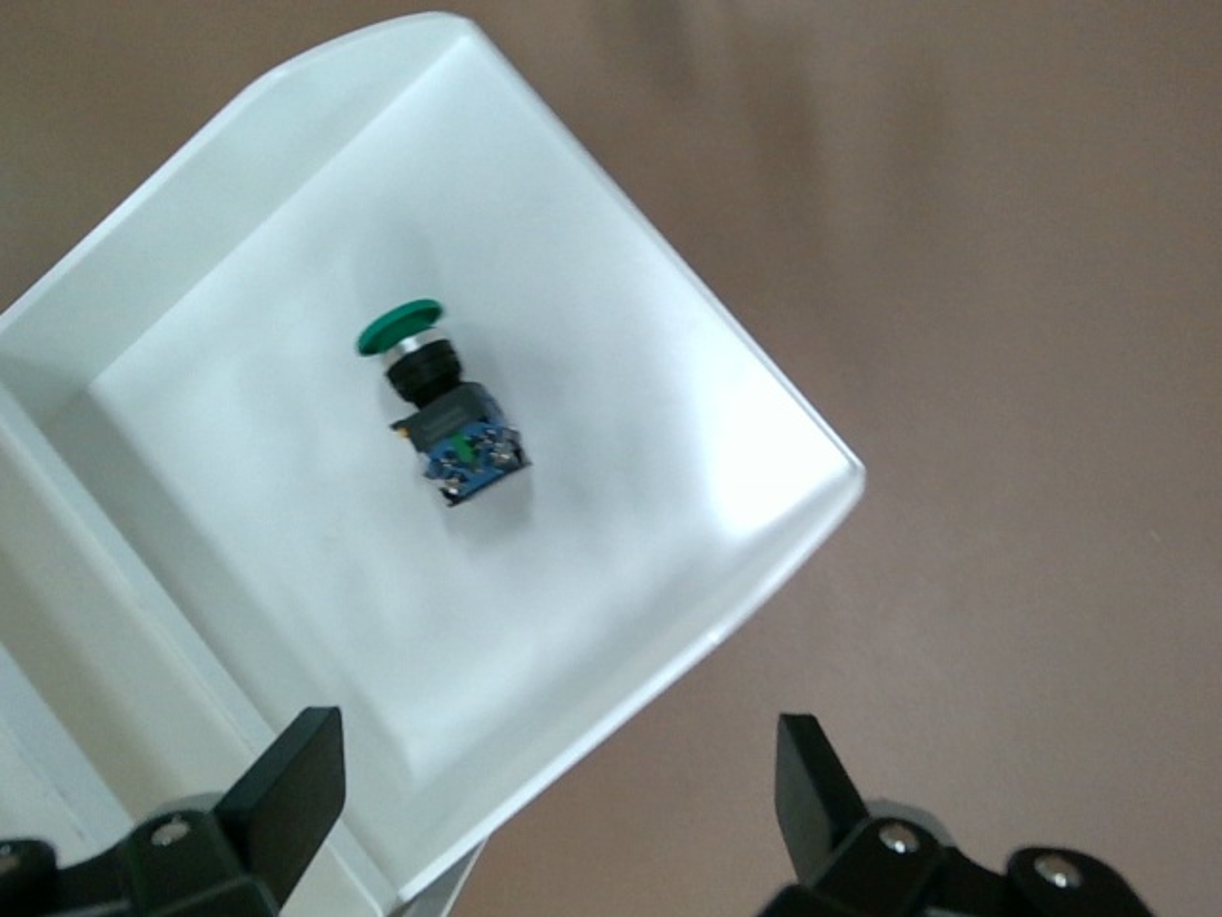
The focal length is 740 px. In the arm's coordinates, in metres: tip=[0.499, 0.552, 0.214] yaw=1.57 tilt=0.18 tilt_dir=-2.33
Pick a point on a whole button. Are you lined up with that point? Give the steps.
Whole button: pixel (442, 411)
Spot straight below the gripper: (632, 605)
Error right in the picture ≈ -0.070 m
Error up in the picture ≈ 0.081 m
Picture right, in the arm's axes = (cos(yaw), sin(yaw)) = (cos(1.57), sin(1.57)) = (0.001, 1.000)
Picture up, in the arm's axes = (-sin(yaw), cos(yaw)) = (-1.000, 0.001)
Move = error right × picture right + error up × picture up = -0.070 × (0.001, 1.000) + 0.081 × (-1.000, 0.001) = (-0.081, -0.070) m
Goal = tip + move = (0.499, 0.552) + (-0.081, -0.070) = (0.418, 0.482) m
Distance to move = √((-0.081)² + (-0.070)²) = 0.107 m
Lined up (within 0.02 m)? 0.107 ≥ 0.02, so no
